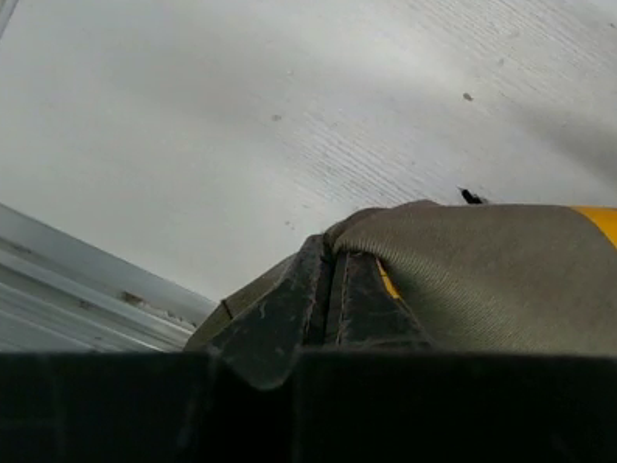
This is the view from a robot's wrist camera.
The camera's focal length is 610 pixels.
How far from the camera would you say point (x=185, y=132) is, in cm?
37.9 cm
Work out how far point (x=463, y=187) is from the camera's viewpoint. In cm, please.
40.1 cm
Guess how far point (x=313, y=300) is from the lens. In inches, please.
4.0 in
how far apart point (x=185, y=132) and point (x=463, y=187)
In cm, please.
18.3 cm
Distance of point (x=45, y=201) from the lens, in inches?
15.4 in
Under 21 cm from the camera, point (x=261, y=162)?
no
